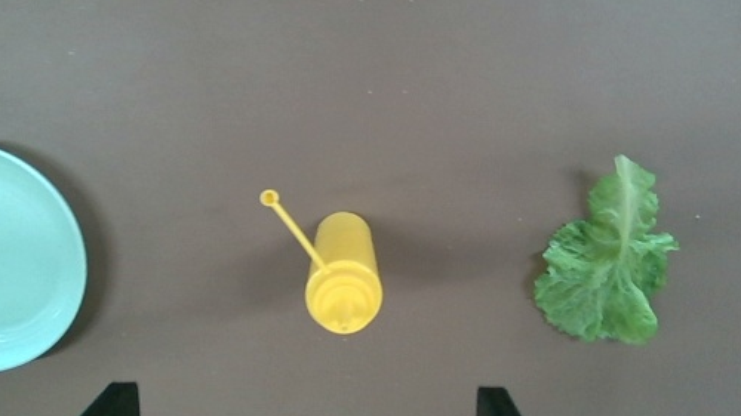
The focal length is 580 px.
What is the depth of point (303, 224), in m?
0.490
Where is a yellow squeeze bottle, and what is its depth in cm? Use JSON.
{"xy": [343, 287], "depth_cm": 34.4}
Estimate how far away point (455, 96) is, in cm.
47.2
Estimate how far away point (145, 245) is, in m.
0.492
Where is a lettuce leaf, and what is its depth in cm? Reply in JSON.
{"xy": [606, 261], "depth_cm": 47.6}
